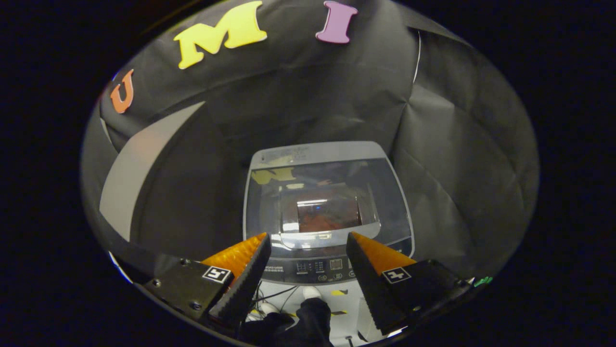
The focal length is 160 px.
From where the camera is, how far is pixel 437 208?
442mm

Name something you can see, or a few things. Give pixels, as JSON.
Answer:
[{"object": "washing machine", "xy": [327, 207]}]

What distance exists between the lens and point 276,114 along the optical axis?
52.5 cm

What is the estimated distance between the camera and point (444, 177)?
0.403 metres

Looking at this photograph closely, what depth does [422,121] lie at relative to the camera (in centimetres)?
43.9

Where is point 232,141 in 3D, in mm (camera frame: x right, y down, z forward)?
(-329, -162, 565)

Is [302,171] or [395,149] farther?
[395,149]

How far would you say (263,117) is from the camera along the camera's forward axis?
51.9cm

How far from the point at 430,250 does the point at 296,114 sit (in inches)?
34.34

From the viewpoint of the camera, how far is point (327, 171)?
321 millimetres

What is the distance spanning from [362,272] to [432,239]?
0.632m

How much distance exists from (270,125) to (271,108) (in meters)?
0.080

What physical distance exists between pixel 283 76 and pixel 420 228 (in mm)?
874

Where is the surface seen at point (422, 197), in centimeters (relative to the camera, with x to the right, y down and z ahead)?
(45.8, 10.5, 51.8)

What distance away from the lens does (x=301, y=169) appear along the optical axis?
32.3 cm

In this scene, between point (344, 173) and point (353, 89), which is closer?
point (344, 173)

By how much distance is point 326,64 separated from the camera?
382mm
